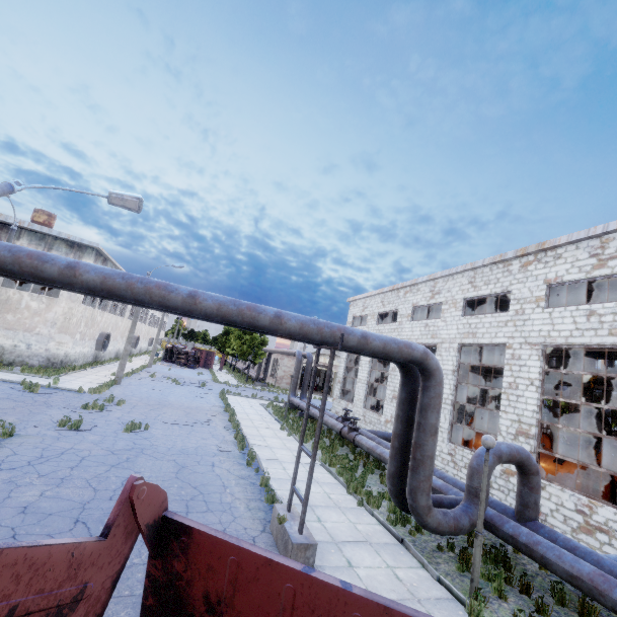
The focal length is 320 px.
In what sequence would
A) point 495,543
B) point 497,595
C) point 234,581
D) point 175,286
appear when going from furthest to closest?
point 495,543 > point 497,595 > point 175,286 > point 234,581

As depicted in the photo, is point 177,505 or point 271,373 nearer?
point 177,505

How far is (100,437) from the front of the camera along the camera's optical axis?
1248cm

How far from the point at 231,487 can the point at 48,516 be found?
4.77 metres

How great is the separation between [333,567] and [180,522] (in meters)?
6.23

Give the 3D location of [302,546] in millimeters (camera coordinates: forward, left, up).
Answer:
(6837, 133, -5048)

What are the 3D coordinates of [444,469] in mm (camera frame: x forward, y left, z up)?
(16405, -6846, -8168)

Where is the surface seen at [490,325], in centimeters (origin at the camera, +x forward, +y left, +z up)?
(1586, -887, -87)

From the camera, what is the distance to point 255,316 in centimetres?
709

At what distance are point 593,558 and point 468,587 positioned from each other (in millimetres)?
2974

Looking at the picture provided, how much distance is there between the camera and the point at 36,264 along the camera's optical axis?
19.3ft

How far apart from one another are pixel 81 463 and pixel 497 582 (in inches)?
469

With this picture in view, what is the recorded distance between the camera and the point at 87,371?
91.5 feet

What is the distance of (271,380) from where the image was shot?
5007cm

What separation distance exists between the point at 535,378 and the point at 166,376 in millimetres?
32921

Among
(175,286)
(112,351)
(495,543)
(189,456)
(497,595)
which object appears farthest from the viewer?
(112,351)

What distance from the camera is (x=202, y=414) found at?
19907 mm

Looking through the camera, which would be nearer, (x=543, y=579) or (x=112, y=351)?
(x=543, y=579)

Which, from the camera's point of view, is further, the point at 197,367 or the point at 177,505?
the point at 197,367

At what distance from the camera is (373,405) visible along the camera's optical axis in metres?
30.5

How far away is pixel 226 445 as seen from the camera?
1470 cm

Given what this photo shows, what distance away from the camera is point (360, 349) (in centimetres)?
793

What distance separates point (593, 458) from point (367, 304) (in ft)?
63.5
